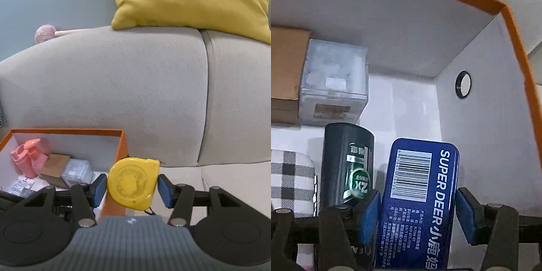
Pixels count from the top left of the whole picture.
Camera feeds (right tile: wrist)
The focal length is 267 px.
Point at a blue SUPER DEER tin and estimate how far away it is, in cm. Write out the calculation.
Position in the image: (419, 199)
Opposite edges: (382, 201), (453, 209)
Size in the image = √((453 - 382)² + (209 - 201)²) = 71 px
Actual size ≈ 3.5 cm
Distance = focal length · actual size / size in the image = 267 · 3.5 / 71 = 13.2 cm
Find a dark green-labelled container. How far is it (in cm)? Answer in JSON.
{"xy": [347, 164], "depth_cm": 15.4}
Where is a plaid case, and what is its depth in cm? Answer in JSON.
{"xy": [275, 182], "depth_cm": 14.7}
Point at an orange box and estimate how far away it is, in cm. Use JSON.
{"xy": [523, 70], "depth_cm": 14.8}
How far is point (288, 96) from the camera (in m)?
0.144
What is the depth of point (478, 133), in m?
0.186
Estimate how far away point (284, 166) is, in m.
0.154
